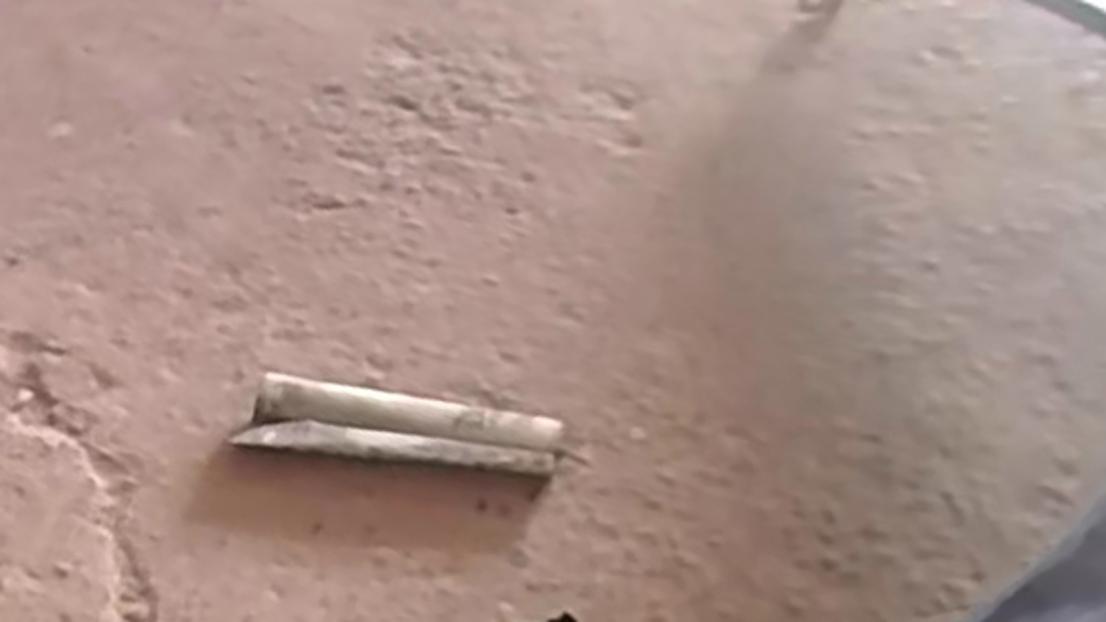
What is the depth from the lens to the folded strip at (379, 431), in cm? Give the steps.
Edge pixels: (253, 409), (565, 442)
Real span parallel to the image plane ≈ 14.0 cm
Span in pixels = √((565 - 253)² + (442 - 409)²) = 314 px
Focal length ≈ 1330 px
Distance from the camera = focal length · real span / span in pixels = 1330 · 14.0 / 314 = 59.3 cm
